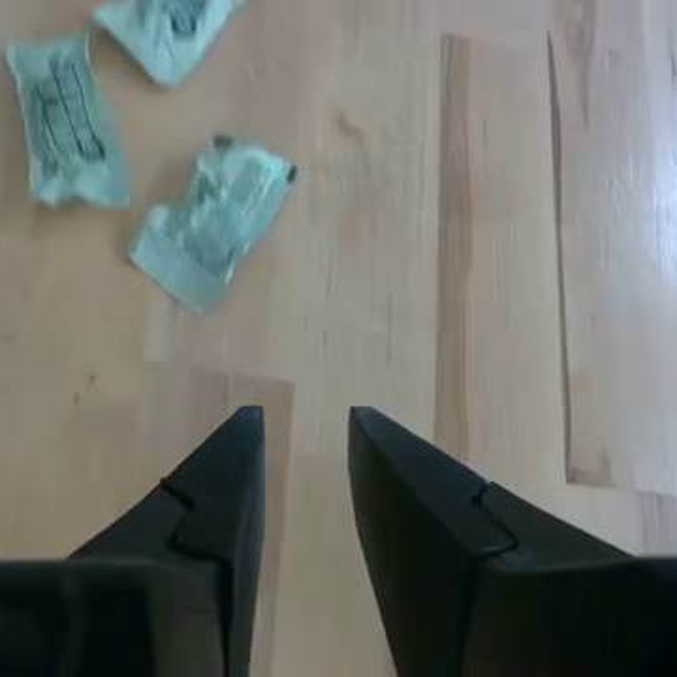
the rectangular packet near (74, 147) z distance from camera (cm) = 16.7
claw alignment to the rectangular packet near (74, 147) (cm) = 6.1 to the left and 4.5 up
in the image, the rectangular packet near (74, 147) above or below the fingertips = above
